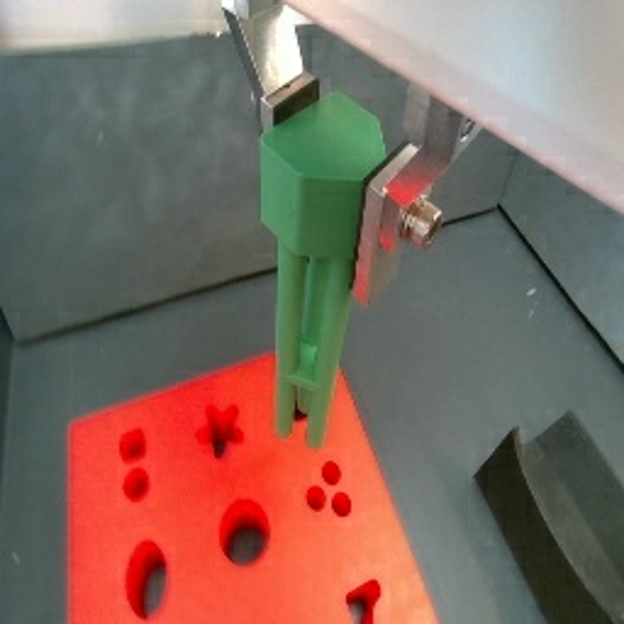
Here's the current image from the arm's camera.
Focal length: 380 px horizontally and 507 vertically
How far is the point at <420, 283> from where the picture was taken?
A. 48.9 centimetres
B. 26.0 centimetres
A. 48.9 centimetres

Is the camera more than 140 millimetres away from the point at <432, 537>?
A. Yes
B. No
A. Yes

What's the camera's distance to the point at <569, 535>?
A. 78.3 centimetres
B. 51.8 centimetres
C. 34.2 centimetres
C. 34.2 centimetres

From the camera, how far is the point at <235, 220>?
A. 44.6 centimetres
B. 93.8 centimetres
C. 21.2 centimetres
A. 44.6 centimetres

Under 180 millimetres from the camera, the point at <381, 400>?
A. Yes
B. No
B. No

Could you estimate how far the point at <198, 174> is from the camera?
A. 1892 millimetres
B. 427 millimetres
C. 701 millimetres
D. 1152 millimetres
B. 427 millimetres

